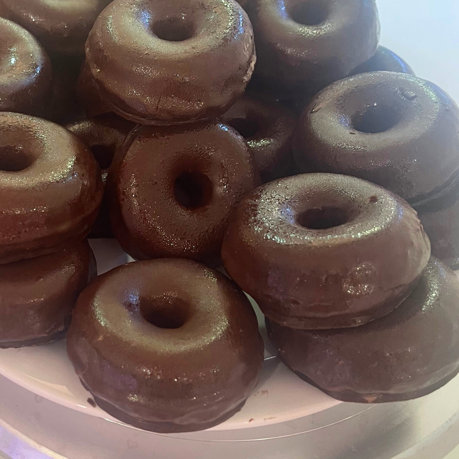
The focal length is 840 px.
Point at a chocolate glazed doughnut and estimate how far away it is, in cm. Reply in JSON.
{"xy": [324, 251], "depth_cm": 34.1}
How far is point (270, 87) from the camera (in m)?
0.450
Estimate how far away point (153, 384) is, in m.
0.346
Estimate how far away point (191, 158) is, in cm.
39.7
